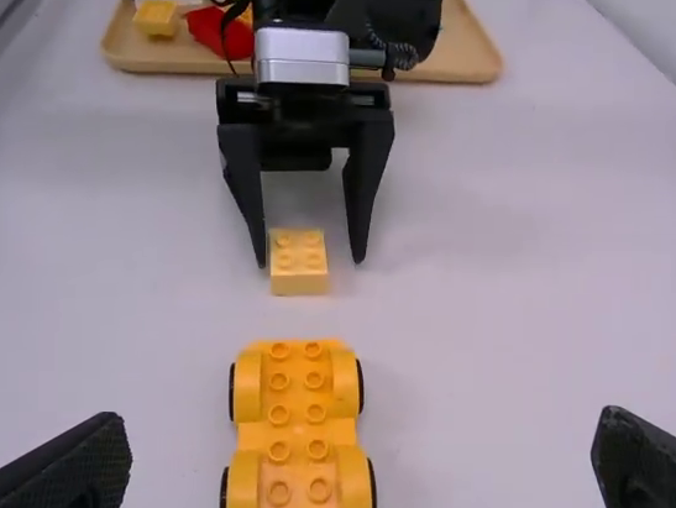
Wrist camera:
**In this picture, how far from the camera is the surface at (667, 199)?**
374 millimetres.

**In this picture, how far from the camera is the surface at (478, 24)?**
537 millimetres.

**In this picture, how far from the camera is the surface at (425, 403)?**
245 millimetres.

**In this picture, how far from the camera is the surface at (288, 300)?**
281 millimetres.

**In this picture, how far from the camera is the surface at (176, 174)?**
347 millimetres.

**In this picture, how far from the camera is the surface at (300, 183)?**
352 millimetres.

